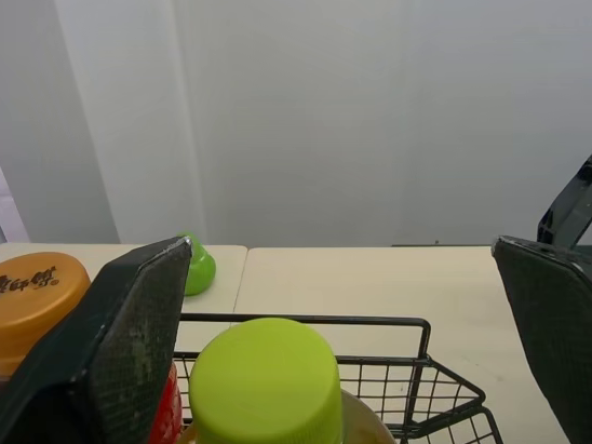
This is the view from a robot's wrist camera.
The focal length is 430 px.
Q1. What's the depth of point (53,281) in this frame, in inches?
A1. 4.4 inches

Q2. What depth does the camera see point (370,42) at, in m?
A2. 0.776 meters

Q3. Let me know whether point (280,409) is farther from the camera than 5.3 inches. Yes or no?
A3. No

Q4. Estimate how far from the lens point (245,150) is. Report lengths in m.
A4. 0.890 meters

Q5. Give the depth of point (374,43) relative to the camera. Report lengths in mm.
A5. 777 millimeters

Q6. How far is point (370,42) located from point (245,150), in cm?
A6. 32.6 centimeters

